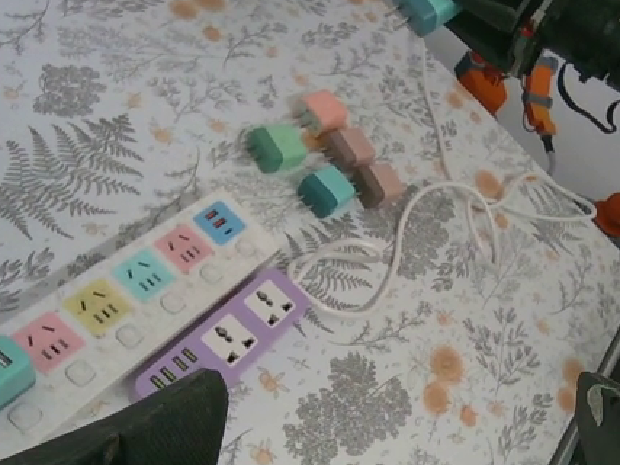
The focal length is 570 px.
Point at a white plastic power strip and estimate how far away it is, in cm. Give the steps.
Location: (77, 378)
Edges: (59, 288), (118, 381)
Size in the image = √((118 - 59)² + (381 - 288)²) = 110 px
True size ≈ 8.1 cm
Depth = focal length · true size / size in the image = 570 · 8.1 / 110 = 42.0 cm
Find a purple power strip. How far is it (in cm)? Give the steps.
Location: (233, 337)
Edges: (201, 321), (242, 372)
Size in the image = √((242 - 201)² + (372 - 321)²) = 65 px
True size ≈ 5.1 cm
Depth = focal length · true size / size in the image = 570 · 5.1 / 65 = 44.7 cm
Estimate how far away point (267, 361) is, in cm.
48.9
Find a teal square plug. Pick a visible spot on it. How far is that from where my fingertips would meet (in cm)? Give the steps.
Where the fingertips would meet: pixel (398, 382), depth ≈ 14.9 cm
Teal square plug: pixel (275, 146), depth ≈ 56.2 cm
Forward = object depth - fingertip depth = 56.2 - 14.9 = 41.3 cm
Right of the fingertips ≈ -11.9 cm
Down from the fingertips ≈ -18.2 cm
Straight-line distance = √(forward² + right² + down²) = √(41.3² + (-11.9)² + (-18.2)²) = 46.7 cm
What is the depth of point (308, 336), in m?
0.518
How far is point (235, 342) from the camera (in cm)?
45.0
